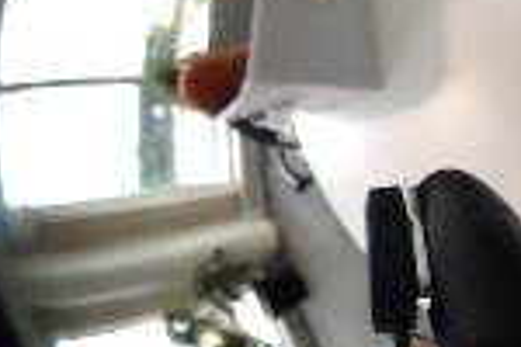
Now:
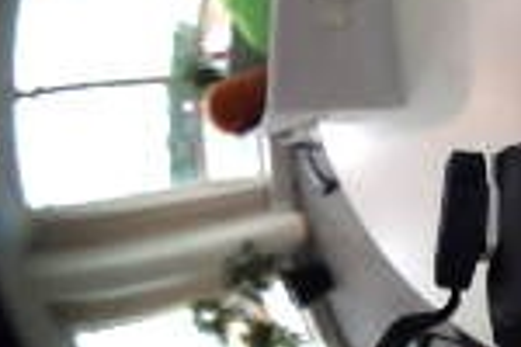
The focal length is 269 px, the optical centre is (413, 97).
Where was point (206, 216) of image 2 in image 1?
[176, 223]
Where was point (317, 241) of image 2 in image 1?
[289, 248]
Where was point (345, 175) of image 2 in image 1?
[319, 169]
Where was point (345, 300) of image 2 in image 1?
[319, 309]
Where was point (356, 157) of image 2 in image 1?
[330, 150]
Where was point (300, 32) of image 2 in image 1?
[284, 7]
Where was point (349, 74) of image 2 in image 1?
[329, 53]
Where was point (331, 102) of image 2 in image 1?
[311, 77]
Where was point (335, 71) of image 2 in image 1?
[315, 47]
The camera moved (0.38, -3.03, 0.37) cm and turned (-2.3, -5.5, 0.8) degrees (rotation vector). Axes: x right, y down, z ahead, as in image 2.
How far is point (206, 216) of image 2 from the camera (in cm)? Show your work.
Same point in image 1: (176, 223)
Lens distortion: too large to triangulate
Depth ≈ 161.5 cm
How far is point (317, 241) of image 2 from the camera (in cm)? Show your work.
Same point in image 1: (289, 248)
Lens distortion: too large to triangulate
Depth ≈ 198.3 cm
